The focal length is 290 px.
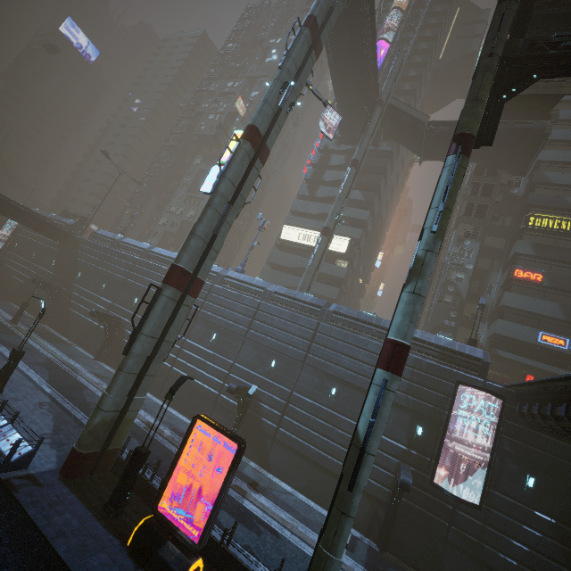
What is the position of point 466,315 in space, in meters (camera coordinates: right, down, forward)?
(20.10, 3.33, 31.77)

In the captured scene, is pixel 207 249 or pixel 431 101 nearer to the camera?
pixel 207 249

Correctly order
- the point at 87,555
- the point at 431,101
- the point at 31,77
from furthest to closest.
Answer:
1. the point at 31,77
2. the point at 431,101
3. the point at 87,555

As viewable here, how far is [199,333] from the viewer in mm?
27859

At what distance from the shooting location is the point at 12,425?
12.8 metres

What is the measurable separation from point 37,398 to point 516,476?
2914cm

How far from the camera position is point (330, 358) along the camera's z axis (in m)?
22.6

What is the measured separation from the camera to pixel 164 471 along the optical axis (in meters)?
15.7

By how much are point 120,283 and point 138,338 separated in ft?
79.9

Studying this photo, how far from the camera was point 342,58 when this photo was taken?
3266 cm

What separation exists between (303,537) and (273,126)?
75.8 feet

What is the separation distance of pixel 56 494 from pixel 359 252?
3894 centimetres

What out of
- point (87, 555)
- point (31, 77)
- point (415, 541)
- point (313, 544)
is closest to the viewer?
point (87, 555)

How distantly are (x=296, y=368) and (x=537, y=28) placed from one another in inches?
1057

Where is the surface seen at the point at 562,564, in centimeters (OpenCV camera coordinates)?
(1451, 1460, 1495)

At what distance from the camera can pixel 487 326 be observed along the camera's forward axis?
1211 inches

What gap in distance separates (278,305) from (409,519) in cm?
1758

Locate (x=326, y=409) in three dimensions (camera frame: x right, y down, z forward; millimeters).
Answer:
(3039, 9318, 21375)

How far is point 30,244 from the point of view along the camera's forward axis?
44.0 m

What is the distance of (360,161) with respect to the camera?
33125 millimetres

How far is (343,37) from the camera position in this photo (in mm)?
30562

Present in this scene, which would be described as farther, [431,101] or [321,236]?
[431,101]
